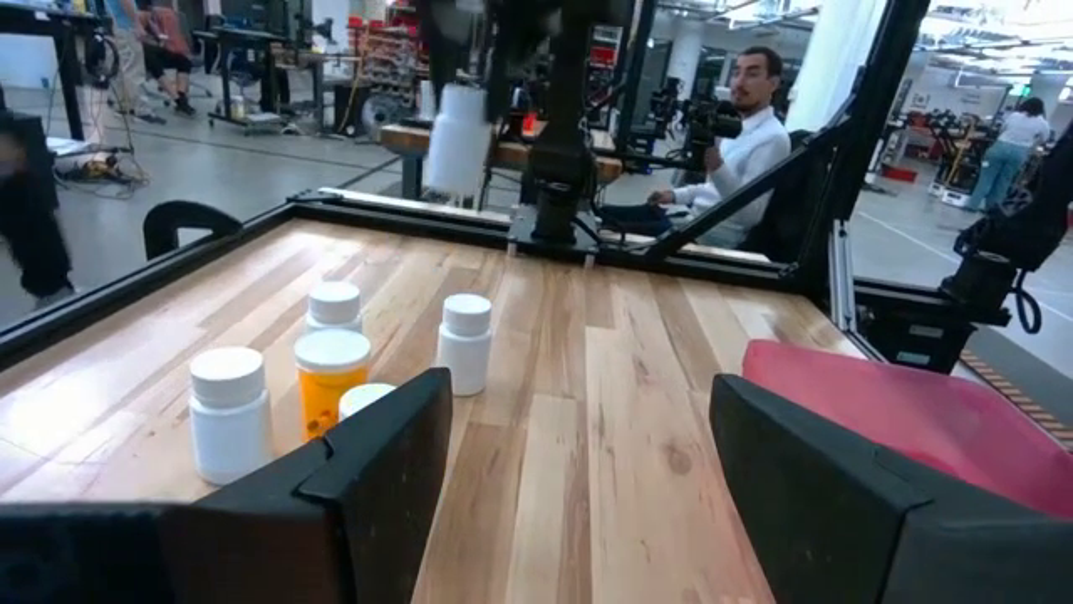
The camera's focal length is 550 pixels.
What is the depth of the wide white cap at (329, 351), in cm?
32.0
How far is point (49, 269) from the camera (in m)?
2.298
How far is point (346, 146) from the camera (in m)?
4.842
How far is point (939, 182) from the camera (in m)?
3.913
